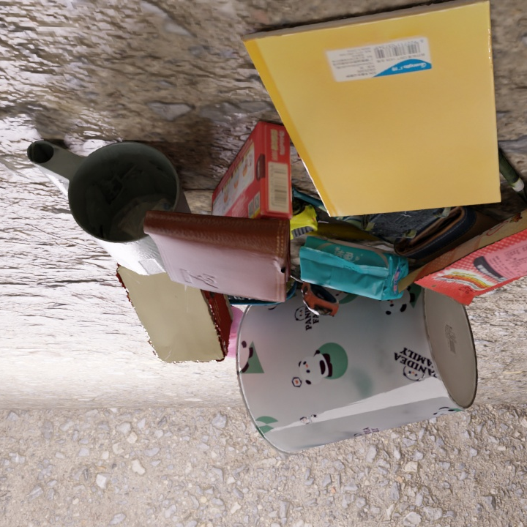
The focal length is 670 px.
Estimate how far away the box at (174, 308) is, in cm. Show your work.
Edges: (118, 267), (224, 358)
Physical size: about 15.1 cm
Size in pixels = sqrt((224 - 118)^2 + (358 - 267)^2) = 140 px
Distance = focal length * physical size / size in pixels = 670 * 15.1 / 140 = 72.3 cm
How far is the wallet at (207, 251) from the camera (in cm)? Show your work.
Edges: (143, 228), (290, 239)
Physical size: about 11.2 cm
Size in pixels = sqrt((290 - 143)^2 + (239 - 228)^2) = 147 px
Distance = focal length * physical size / size in pixels = 670 * 11.2 / 147 = 51.0 cm
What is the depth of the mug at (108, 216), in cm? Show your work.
Edges: (31, 142), (164, 270)
Physical size: about 15.4 cm
Size in pixels = sqrt((164 - 31)^2 + (270 - 142)^2) = 185 px
Distance = focal length * physical size / size in pixels = 670 * 15.4 / 185 = 55.8 cm
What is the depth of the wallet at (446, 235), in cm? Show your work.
Edges: (401, 255), (482, 212)
Physical size: about 9.5 cm
Size in pixels = sqrt((482 - 401)^2 + (255 - 212)^2) = 92 px
Distance = focal length * physical size / size in pixels = 670 * 9.5 / 92 = 69.2 cm
